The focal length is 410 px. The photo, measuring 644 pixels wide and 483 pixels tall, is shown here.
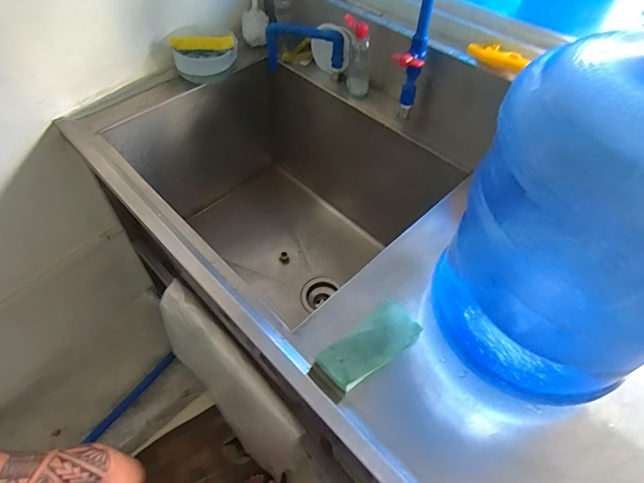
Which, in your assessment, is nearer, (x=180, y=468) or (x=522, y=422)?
(x=522, y=422)

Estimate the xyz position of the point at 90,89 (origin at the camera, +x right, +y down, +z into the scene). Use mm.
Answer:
(-496, -327, 853)

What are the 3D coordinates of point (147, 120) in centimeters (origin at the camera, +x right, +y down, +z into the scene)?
(-37.8, -26.3, 86.7)

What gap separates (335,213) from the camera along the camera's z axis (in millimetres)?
1259

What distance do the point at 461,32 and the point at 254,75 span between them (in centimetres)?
47.3

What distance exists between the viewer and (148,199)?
0.727m

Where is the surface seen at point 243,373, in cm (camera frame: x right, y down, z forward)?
(-17.4, 28.7, 92.8)

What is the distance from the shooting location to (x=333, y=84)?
3.092 ft

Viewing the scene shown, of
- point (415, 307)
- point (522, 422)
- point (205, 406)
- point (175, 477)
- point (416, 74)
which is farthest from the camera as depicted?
point (205, 406)

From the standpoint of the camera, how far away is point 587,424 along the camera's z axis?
0.531m

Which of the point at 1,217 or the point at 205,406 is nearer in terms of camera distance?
the point at 1,217

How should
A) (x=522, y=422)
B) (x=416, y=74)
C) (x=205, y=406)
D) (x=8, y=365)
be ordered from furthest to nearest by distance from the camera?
1. (x=205, y=406)
2. (x=8, y=365)
3. (x=416, y=74)
4. (x=522, y=422)

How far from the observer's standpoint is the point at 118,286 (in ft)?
3.850

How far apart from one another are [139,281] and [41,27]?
0.721 metres

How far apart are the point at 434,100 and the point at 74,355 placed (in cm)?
116.3

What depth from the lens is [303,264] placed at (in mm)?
1119

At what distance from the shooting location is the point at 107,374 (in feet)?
4.125

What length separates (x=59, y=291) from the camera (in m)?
1.054

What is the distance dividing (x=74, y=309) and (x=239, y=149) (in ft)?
2.030

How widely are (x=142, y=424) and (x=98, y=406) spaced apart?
15.7 cm

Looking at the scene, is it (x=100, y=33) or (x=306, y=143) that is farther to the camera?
(x=306, y=143)

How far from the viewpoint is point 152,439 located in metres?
1.233

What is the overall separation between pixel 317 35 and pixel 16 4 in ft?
1.805
